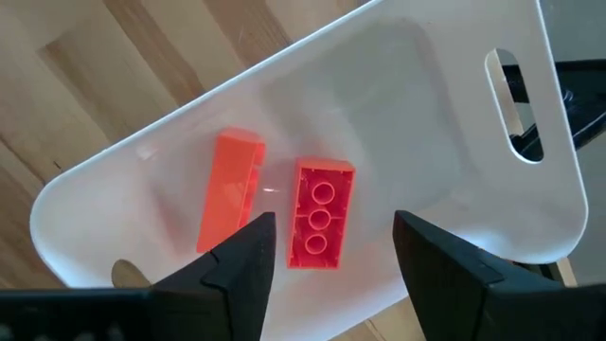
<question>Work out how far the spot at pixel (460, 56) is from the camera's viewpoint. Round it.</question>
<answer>That's 15 centimeters.</answer>
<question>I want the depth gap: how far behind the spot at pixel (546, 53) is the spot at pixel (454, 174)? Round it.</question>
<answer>It's 9 centimeters farther away.</answer>
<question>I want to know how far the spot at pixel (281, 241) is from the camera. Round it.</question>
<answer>It's 20 centimeters away.</answer>
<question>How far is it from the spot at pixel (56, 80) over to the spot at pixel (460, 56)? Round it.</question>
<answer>The distance is about 21 centimeters.</answer>
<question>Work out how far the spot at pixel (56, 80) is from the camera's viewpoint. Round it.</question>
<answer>The spot at pixel (56, 80) sits about 16 centimeters away.</answer>
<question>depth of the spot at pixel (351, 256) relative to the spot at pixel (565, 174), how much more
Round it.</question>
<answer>That's about 8 centimeters.</answer>
